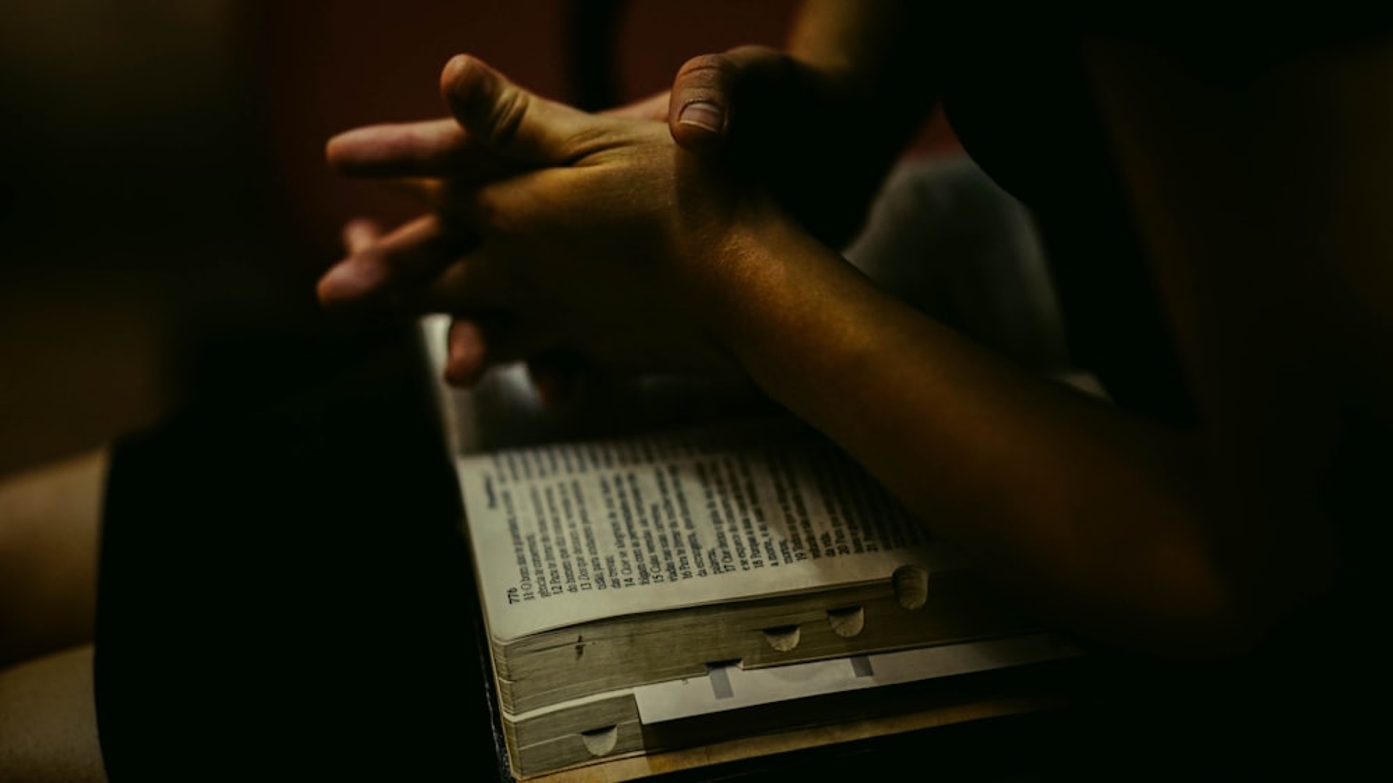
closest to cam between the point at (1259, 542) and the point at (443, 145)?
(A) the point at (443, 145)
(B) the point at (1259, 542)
(B)
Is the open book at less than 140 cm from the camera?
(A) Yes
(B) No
(A)
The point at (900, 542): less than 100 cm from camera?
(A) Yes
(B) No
(A)
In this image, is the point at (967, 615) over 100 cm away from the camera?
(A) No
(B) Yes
(A)
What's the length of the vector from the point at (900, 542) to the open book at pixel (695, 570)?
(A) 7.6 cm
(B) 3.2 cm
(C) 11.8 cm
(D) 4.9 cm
(A)
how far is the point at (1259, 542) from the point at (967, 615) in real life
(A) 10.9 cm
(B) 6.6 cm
(A)
